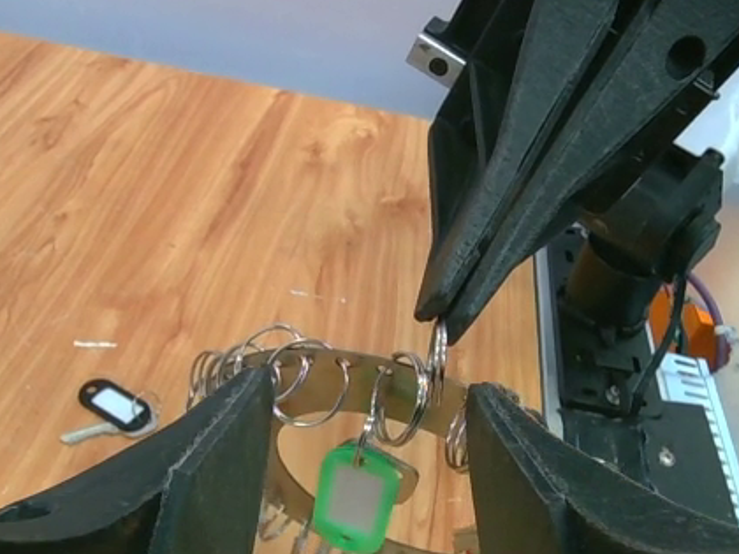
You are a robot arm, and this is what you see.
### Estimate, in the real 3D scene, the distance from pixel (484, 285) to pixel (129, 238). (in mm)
418 mm.

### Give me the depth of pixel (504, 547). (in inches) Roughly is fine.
4 in.

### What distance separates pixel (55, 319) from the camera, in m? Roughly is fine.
0.45 m.

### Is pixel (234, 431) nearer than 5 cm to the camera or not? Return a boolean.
False

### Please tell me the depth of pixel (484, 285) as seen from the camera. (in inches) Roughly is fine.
6 in.

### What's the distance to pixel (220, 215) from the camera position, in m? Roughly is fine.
0.55 m.

